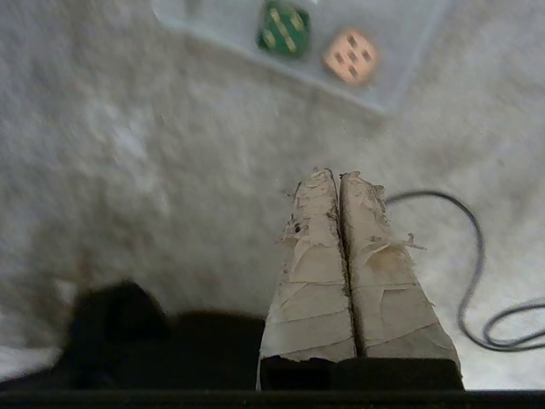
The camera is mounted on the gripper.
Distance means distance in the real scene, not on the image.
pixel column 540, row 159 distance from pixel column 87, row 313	26 inches.
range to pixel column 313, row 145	19 inches.
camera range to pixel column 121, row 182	20 inches.
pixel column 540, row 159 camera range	19 inches.
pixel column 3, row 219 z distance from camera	22 inches.
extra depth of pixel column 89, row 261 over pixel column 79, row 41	5 inches.
